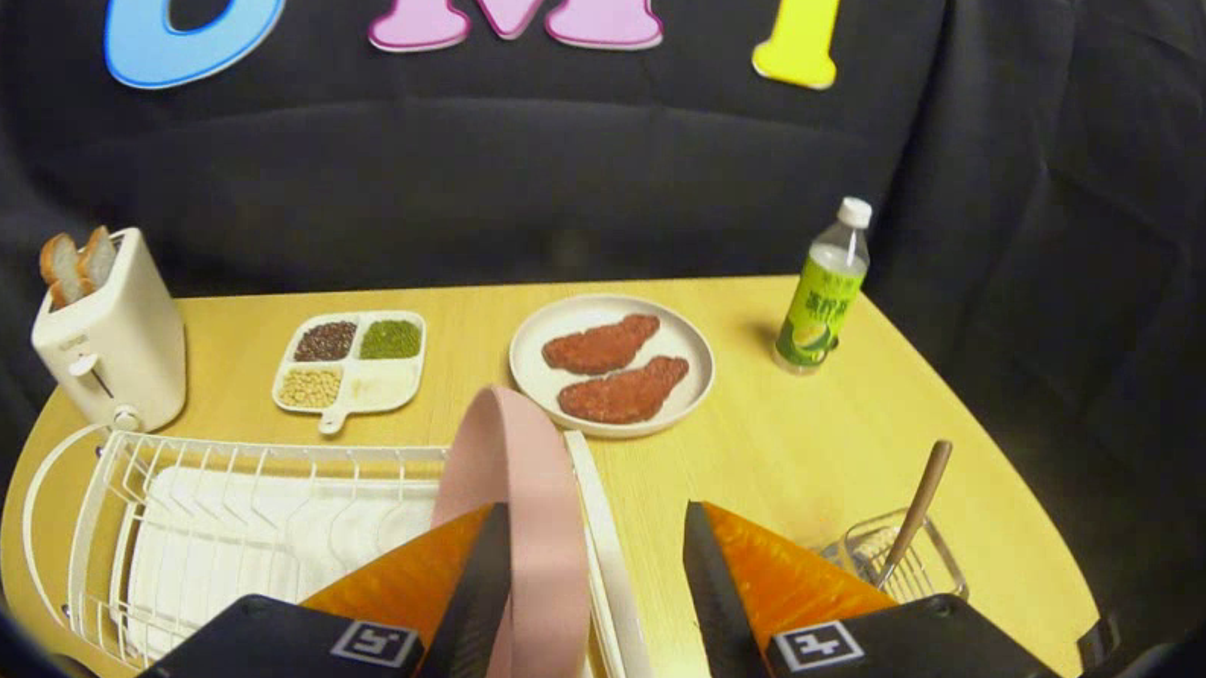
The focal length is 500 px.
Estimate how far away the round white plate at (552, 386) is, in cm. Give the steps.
Actual size ≈ 19.2 cm
Edges: (510, 365), (714, 365)
Apparent size = 714 − 510 = 204 px
Distance = focal length × actual size / apparent size = 500 × 19.2 / 204 = 47.1 cm
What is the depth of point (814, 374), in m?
0.49
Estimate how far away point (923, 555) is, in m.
0.30
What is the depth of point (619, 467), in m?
0.38
